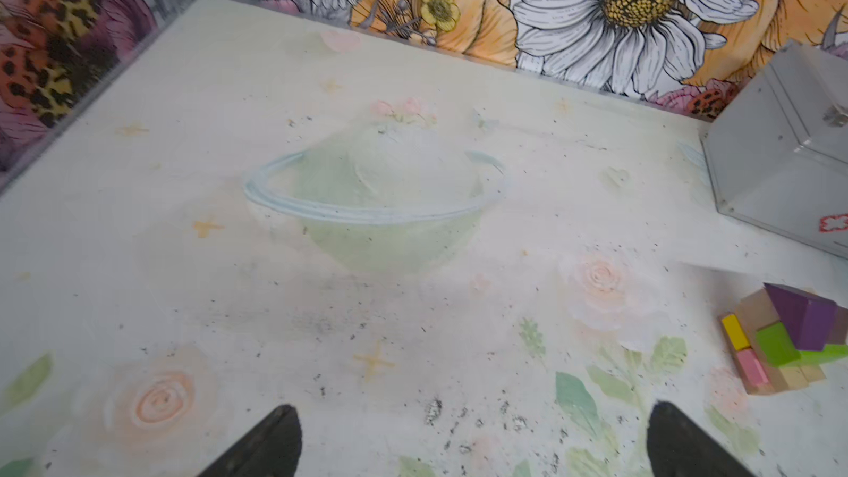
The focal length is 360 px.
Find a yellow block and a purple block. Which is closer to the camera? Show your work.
Yellow block: at (735, 332), depth ≈ 35.8 cm
Purple block: at (806, 312), depth ≈ 29.7 cm
Compare the depths: 29.7 < 35.8
Closer: purple block
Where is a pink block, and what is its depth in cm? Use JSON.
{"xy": [753, 370], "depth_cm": 33.6}
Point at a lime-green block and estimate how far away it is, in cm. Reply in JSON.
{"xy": [781, 354], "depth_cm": 30.8}
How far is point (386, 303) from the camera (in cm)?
31.4
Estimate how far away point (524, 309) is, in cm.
34.2
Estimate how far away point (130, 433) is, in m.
0.229
